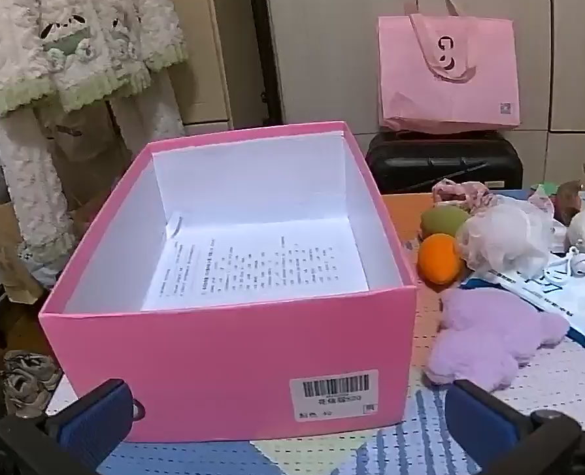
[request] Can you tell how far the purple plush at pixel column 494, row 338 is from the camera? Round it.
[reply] 0.31 meters.
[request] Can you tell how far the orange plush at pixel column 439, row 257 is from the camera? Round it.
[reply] 0.40 meters.
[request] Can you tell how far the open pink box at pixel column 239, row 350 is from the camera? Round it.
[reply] 0.25 meters.
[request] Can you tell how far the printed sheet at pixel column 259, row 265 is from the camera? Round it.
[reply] 0.46 meters.
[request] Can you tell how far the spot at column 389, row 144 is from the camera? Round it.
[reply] 1.10 meters.
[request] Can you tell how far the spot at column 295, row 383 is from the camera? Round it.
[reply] 0.26 meters.
